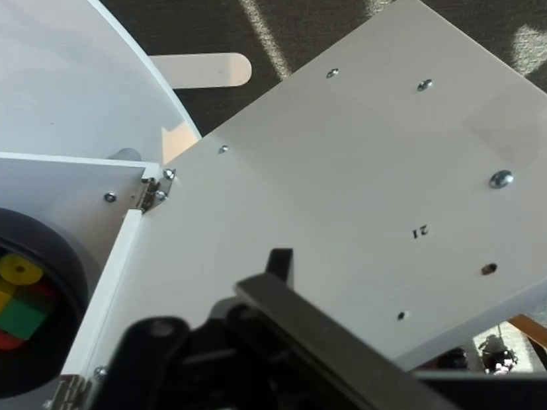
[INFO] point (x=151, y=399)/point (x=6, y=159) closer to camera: point (x=151, y=399)
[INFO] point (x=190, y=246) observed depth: 29 cm
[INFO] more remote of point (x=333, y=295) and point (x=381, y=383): point (x=333, y=295)
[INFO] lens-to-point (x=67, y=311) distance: 47 cm
